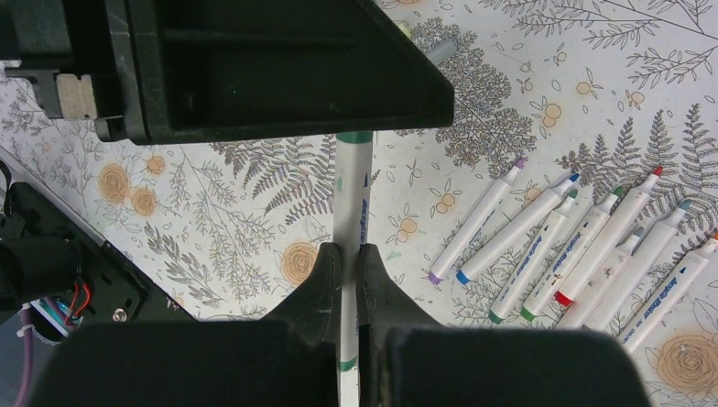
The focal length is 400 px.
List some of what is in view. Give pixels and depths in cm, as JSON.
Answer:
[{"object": "white-barrelled pen", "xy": [351, 194], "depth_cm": 13.1}]

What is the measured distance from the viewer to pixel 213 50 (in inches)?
3.86

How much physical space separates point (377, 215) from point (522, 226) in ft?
0.354

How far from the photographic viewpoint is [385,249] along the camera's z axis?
32.0cm

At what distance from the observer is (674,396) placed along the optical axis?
0.273 m

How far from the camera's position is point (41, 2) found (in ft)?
0.268

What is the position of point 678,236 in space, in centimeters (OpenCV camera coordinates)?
(21.4, 2.2, 26.5)

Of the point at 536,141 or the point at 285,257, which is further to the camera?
the point at 285,257

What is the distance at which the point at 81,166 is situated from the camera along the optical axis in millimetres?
398

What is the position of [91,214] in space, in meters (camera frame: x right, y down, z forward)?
(-0.274, 0.011, 0.399)

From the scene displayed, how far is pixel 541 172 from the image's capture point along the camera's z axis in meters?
0.284

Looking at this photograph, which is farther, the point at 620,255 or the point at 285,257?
the point at 285,257

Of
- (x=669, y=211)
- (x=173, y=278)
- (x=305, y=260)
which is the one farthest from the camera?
(x=173, y=278)

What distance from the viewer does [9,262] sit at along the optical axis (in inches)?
13.22

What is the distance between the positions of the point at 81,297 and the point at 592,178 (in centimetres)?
47.6

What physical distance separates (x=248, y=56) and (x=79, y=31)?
3.7 centimetres

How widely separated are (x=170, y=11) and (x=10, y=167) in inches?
18.75

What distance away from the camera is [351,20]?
105 millimetres
